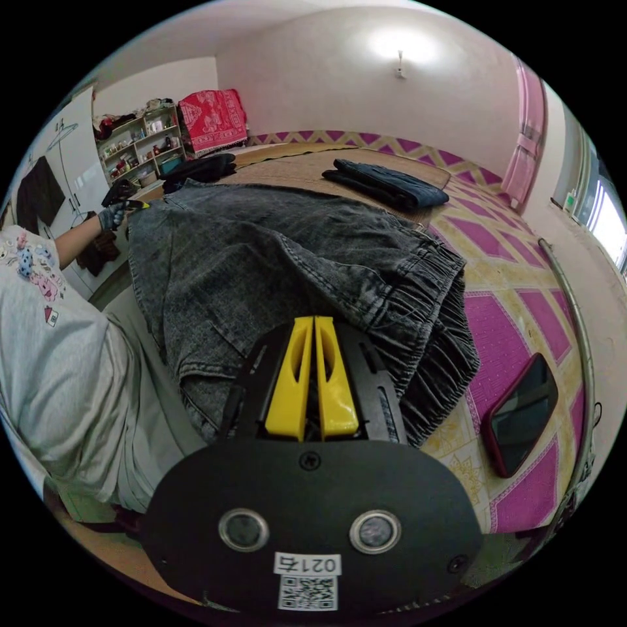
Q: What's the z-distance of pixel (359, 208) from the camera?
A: 36.2 cm
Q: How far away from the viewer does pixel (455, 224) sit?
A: 40.5 cm
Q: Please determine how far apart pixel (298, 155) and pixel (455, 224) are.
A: 120.7 cm
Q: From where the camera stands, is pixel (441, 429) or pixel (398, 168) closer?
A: Pixel (441, 429)
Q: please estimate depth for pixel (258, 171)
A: 71.5 cm
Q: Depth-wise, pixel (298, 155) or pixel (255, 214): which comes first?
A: Pixel (255, 214)
